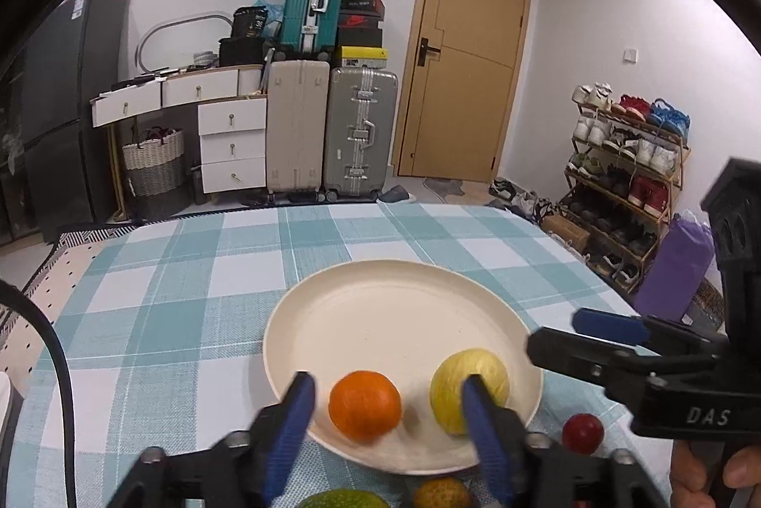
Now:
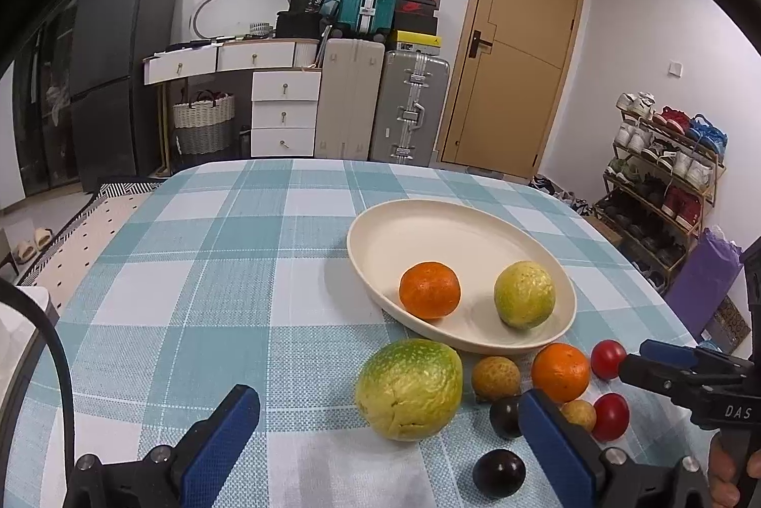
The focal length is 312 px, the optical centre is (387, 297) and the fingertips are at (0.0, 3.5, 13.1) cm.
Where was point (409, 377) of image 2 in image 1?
out of view
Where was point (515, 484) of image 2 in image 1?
out of view
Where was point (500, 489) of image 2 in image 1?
out of view
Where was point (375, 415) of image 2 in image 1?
out of view
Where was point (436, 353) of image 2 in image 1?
out of view
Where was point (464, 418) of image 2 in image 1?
out of view
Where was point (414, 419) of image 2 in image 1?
out of view
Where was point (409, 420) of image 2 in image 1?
out of view
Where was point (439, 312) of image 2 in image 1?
[376, 432]
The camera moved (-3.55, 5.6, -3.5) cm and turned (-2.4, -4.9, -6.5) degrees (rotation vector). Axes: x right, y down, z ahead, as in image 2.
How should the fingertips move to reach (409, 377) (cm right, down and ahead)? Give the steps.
Same point in image 1: out of view, so can't triangulate
Depth ≈ 12.8 cm
Right of the camera = (x − centre x) × depth ÷ focal length = (409 − 387) × 12.8 ÷ 312 = 0.9 cm
Down from the camera = (y − centre y) × depth ÷ focal length = (377 − 297) × 12.8 ÷ 312 = 3.3 cm
Offset = (right, down, depth) − fingertips = (0.9, 3.3, 12.8) − (0.0, 3.5, 13.1) = (0.9, -0.2, -0.3) cm
Between the fingers? yes
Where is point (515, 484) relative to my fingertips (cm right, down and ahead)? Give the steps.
Same point in image 1: out of view, so can't triangulate
Depth ≈ 12.0 cm
Right of the camera ≈ 6.1 cm
Down from the camera ≈ 8.9 cm
Offset = (right, down, depth) − fingertips = (6.1, 8.9, 12.0) − (0.0, 3.5, 13.1) = (6.1, 5.4, -1.1) cm
Between the fingers? no
